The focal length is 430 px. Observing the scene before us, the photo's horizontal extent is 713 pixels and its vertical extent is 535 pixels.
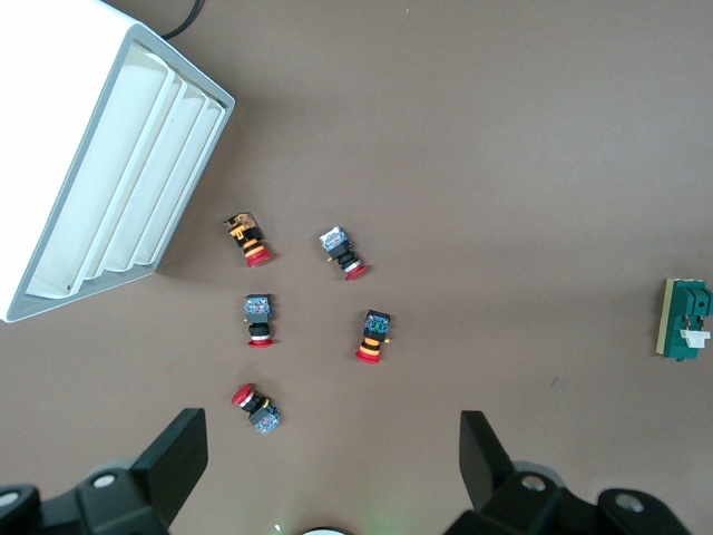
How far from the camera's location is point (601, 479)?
0.718 m

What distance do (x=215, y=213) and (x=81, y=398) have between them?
0.374 metres

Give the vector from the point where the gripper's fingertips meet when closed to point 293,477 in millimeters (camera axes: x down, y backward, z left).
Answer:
(278, -547, 100)

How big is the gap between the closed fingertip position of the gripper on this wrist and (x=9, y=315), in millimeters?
368

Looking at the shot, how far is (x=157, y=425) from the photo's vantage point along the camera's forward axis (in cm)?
69.5

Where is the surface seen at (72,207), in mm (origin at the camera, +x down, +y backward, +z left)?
(-59, -391, 262)

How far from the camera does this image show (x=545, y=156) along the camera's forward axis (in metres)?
0.632

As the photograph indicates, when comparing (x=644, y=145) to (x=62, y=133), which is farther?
(x=644, y=145)

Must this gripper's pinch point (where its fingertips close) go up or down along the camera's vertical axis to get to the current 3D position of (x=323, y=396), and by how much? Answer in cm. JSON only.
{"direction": "down", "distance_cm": 13.5}

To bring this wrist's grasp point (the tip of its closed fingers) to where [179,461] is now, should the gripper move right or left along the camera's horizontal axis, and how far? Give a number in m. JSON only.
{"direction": "left", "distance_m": 0.044}

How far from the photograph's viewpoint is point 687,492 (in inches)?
28.46

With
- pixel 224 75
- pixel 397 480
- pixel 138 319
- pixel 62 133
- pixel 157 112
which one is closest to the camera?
pixel 62 133

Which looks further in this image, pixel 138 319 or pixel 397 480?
pixel 397 480

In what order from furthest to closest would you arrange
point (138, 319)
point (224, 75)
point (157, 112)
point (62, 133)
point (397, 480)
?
point (397, 480)
point (138, 319)
point (224, 75)
point (157, 112)
point (62, 133)

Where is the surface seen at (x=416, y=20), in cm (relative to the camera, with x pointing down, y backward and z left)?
(-35.2, -59.9, -7.8)

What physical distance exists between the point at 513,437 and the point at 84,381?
69.7 cm

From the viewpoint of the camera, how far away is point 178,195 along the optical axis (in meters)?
0.609

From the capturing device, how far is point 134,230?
0.537 metres

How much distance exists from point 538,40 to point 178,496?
0.690 m

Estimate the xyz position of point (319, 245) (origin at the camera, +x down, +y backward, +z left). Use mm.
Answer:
(-40, -649, 61)

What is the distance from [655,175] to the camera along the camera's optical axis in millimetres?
638

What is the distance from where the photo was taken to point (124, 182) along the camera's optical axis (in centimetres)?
44.3

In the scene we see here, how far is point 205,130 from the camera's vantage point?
590 mm

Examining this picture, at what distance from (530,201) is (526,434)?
0.376 metres

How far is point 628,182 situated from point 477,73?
0.279m

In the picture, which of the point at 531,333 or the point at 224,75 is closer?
the point at 224,75

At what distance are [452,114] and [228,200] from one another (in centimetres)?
34.9
